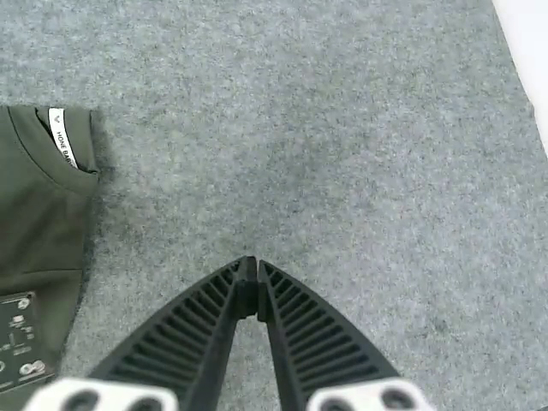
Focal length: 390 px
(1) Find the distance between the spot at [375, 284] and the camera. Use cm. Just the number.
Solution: 35.3
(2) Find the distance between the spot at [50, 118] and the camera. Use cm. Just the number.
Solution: 29.7
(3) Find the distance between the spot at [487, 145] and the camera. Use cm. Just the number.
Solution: 41.9
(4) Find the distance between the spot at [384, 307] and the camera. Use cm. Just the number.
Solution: 35.1
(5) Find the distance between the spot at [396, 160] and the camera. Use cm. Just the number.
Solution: 38.5
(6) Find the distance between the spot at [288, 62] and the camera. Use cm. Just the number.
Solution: 37.4
